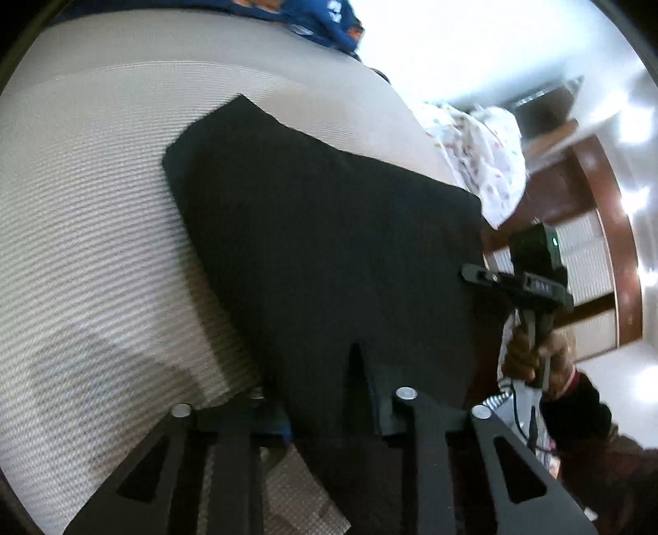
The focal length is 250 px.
The spot at (x=471, y=176) is at a depth of 0.81m.
Seen from the camera, the spot at (x=285, y=460) lies at a depth of 0.10m.
In this image, the depth of the spot at (x=252, y=158) is roughly 0.13m.
From the viewpoint of this photo, the spot at (x=258, y=163) is 0.13m away.
From the lens, the spot at (x=185, y=232) is about 0.11m away.
The spot at (x=198, y=310) appears at a camera distance of 0.10m.
The z-distance from the camera to the spot at (x=374, y=396) is 0.08m.
